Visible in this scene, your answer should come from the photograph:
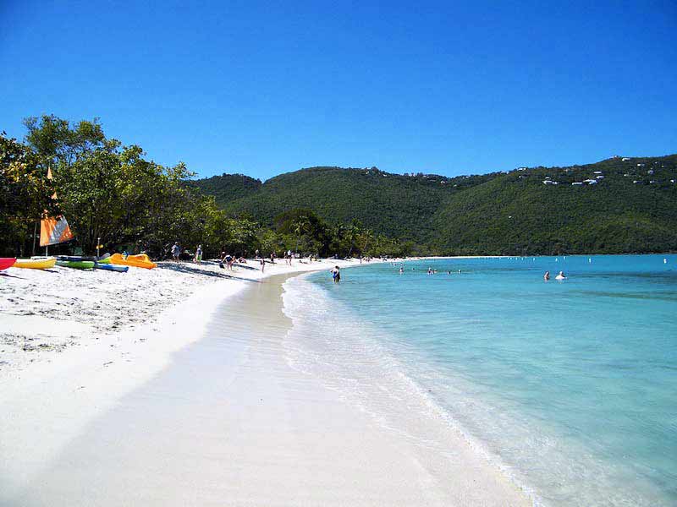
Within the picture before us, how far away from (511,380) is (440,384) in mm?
1132

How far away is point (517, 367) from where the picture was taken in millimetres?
7359

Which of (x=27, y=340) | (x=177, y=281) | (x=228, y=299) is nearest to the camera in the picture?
(x=27, y=340)

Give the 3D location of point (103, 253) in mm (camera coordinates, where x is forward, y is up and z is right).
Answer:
(29078, 27, -15096)

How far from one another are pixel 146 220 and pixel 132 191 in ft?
12.4

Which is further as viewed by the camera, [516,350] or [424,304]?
[424,304]

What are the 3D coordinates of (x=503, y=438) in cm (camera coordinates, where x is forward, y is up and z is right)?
(436, -179, 158)

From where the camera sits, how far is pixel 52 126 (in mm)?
27656

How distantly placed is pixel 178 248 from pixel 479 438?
3190 centimetres

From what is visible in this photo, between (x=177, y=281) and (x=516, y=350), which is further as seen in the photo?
(x=177, y=281)

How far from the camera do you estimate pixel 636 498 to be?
3.36 meters

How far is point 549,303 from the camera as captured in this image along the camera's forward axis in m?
18.9

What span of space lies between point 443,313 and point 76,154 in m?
25.5

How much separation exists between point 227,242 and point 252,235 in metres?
7.94

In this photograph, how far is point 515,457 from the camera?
394 cm

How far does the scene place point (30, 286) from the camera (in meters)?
10.3

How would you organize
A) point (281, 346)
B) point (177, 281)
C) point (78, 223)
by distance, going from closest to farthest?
point (281, 346)
point (177, 281)
point (78, 223)

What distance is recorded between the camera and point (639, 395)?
6055mm

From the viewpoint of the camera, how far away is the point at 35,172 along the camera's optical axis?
1485 centimetres

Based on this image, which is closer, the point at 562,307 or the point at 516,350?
the point at 516,350

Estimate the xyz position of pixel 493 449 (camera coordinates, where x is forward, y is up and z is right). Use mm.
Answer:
(4094, -1773, 1405)

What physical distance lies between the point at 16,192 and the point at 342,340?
12.4 meters

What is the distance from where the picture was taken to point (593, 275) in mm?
44594
